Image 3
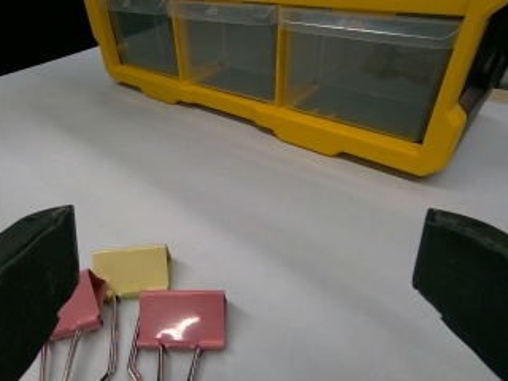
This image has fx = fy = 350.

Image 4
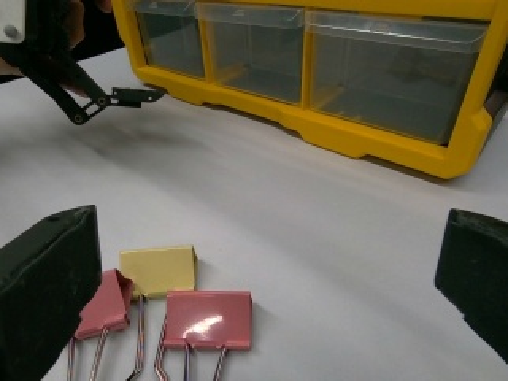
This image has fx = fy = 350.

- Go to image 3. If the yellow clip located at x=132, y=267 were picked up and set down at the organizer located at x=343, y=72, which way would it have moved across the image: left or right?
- Right.
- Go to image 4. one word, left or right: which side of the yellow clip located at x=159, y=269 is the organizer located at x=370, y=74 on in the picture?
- Right.
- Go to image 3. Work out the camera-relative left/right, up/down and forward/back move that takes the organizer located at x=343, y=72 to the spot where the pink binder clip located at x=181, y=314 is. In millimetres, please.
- 111 mm left, 146 mm down, 86 mm back.
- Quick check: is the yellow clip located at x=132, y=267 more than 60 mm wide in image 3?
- No.
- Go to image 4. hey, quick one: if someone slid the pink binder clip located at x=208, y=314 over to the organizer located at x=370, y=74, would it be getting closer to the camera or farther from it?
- Farther.
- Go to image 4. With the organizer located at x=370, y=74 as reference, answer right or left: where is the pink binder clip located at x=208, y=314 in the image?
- Left.
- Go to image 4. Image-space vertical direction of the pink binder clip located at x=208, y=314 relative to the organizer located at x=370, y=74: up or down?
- Down.
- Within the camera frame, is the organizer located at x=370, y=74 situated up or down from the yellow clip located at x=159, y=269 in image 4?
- Up.
